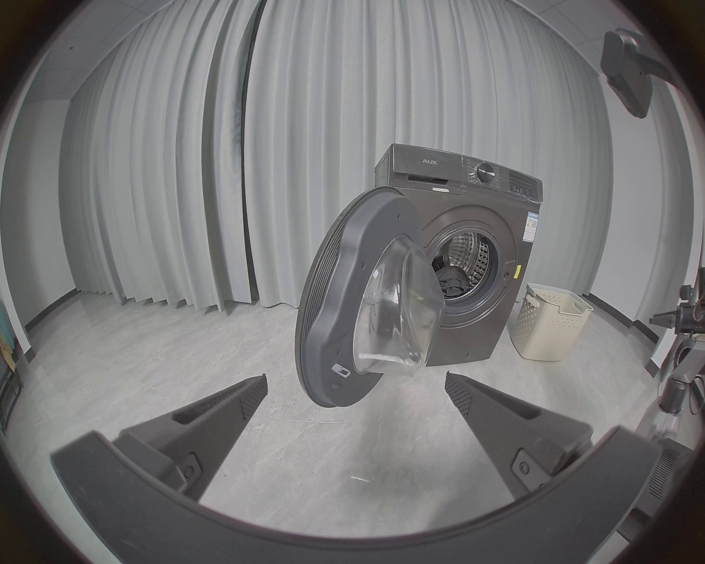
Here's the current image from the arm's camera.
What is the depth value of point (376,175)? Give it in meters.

0.733

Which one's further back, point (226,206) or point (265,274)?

point (265,274)

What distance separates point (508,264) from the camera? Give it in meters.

0.588

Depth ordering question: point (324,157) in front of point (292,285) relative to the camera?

yes

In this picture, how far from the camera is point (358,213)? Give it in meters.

0.241

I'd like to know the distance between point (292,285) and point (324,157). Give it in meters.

0.755

